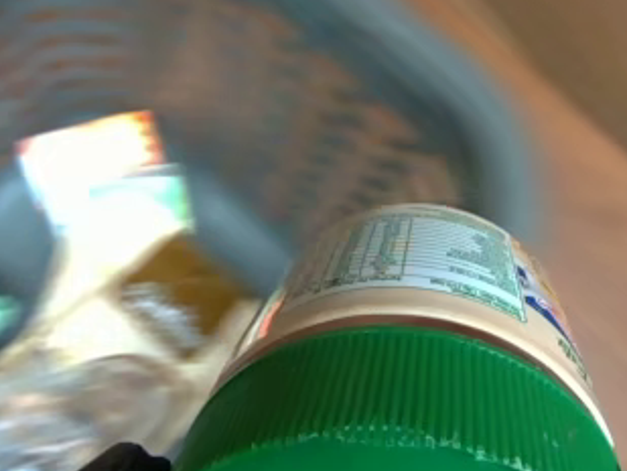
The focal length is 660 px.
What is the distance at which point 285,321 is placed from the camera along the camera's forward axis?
0.321ft

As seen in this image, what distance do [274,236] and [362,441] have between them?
42.8 cm

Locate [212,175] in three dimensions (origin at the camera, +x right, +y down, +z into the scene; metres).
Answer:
(-0.073, -0.044, 0.500)

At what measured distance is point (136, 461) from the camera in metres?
0.094

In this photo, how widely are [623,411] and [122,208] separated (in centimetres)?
43.7

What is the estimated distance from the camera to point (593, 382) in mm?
542

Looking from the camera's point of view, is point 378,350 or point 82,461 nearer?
point 378,350

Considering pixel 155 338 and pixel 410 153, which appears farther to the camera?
pixel 155 338

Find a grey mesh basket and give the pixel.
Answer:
(343, 47)

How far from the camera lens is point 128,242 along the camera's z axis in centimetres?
45.6

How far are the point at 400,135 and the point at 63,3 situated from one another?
22.4cm

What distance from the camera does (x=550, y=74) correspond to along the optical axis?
613mm

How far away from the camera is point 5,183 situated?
1.540ft

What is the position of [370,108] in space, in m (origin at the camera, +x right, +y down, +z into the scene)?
(0.027, -0.059, 0.310)

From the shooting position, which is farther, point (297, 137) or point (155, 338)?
point (155, 338)

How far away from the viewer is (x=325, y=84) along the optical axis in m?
0.323

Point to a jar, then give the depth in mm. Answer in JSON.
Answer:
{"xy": [423, 281], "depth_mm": 100}

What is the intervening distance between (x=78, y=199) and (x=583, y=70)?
44.5 centimetres

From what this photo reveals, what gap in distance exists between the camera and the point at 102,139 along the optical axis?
472 millimetres
